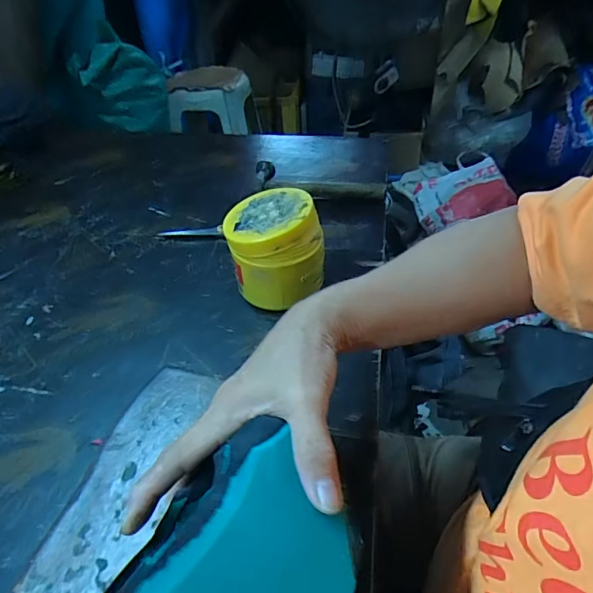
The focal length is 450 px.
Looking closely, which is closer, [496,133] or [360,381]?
[360,381]

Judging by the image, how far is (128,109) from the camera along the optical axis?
5.796 feet

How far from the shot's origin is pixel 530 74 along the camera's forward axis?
63.13 inches

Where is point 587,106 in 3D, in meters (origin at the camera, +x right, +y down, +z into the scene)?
(1.039, -0.679, 1.598)

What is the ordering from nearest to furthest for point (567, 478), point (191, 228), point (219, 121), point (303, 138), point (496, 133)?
point (567, 478)
point (191, 228)
point (303, 138)
point (219, 121)
point (496, 133)

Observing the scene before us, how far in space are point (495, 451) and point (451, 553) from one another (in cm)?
9.6

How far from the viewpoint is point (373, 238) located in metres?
0.56

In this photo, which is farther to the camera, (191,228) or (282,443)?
(191,228)

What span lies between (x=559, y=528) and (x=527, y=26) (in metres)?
1.78

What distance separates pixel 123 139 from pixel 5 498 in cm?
62.7

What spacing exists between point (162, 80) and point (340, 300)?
5.957 feet

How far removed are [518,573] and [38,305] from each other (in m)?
0.51

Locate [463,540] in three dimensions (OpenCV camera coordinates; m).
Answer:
(0.123, 0.181, 0.331)

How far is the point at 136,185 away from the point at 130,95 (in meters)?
1.29

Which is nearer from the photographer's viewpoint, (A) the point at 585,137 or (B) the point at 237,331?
(B) the point at 237,331

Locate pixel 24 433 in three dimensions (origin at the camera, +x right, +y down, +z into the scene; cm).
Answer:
(-23.6, 11.9, 38.8)

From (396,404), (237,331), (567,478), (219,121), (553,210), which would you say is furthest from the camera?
(219,121)

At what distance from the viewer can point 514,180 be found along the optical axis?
1687 millimetres

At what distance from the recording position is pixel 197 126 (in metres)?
1.54

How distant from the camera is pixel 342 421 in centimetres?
37.6

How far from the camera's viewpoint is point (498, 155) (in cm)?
180.7

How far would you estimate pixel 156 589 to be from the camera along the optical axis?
0.17 meters

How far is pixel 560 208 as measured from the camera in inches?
11.28
